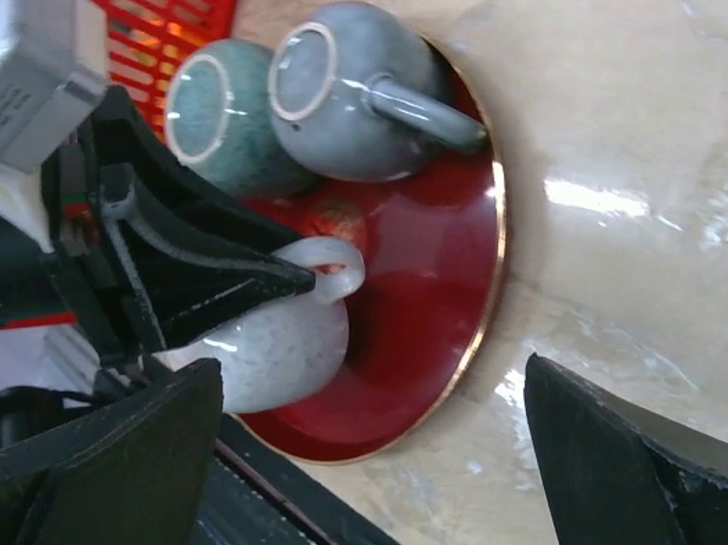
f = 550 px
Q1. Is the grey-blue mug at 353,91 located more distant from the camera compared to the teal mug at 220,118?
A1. no

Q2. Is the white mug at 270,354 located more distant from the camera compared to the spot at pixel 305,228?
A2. no

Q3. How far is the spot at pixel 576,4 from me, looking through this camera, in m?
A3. 0.290 m

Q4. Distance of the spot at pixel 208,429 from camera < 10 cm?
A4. no

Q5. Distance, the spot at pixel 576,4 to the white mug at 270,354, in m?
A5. 0.244 m

